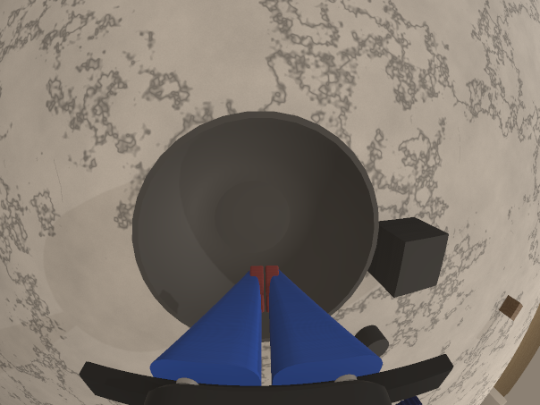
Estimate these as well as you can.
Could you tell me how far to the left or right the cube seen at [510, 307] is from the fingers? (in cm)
right by 36.2

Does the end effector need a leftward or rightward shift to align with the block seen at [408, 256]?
right

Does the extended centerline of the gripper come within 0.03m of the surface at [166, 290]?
No.

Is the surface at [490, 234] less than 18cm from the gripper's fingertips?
No.

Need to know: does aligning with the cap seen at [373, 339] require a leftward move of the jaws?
No.

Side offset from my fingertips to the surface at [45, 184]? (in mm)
left by 155

